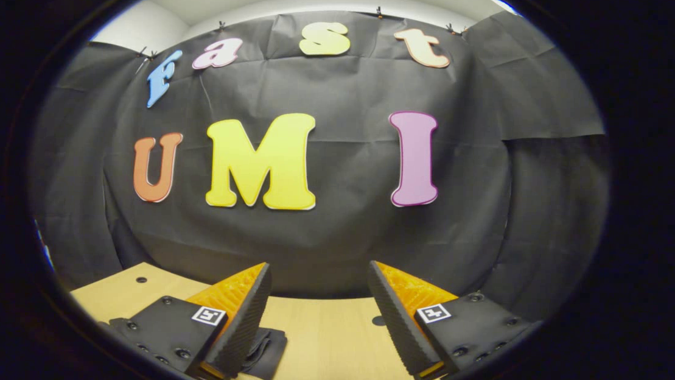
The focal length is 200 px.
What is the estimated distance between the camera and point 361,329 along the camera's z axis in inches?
15.42

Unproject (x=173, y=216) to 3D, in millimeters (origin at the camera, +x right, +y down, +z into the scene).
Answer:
(-565, 111, 496)

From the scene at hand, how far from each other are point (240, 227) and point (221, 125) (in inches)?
14.07

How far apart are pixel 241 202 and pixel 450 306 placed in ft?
1.790

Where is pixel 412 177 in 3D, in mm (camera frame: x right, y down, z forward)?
(215, -39, 524)

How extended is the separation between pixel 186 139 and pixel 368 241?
0.697 meters

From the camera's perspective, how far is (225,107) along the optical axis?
1.615ft

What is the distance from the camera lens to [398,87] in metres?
0.519

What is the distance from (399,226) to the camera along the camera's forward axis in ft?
1.761

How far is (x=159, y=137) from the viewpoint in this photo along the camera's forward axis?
0.481m

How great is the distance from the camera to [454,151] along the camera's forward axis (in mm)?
533

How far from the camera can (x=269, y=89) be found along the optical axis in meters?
0.500

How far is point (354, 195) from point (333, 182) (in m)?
0.067

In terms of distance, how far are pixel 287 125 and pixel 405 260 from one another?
578 millimetres

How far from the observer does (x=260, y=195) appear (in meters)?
0.504

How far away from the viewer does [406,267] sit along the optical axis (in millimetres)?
559

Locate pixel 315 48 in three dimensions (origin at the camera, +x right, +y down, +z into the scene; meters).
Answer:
(-0.060, -0.557, 0.505)

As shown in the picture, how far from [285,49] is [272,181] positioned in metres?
0.536
